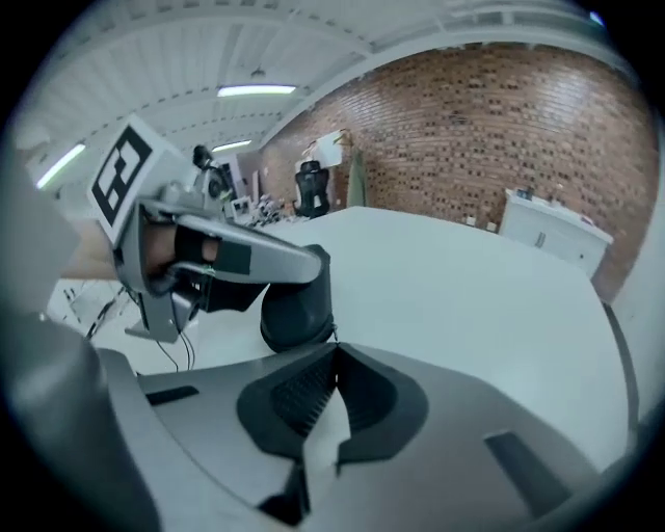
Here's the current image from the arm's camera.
distance from the surface at [269, 157] to the surface at [461, 197]:
5.5m
Euclidean distance the surface at [349, 181] to the surface at [364, 140]:
0.8m
d(the surface at [338, 159], the surface at [464, 222]):
1.8m
estimated depth of the surface at [349, 181]:
1.9m
depth to the surface at [269, 157]:
4.4m
the surface at [464, 222] depth estimate:
1.5m
measured depth of the surface at [403, 171]:
1.8m
the surface at [338, 159] depth (from camera):
2.0m
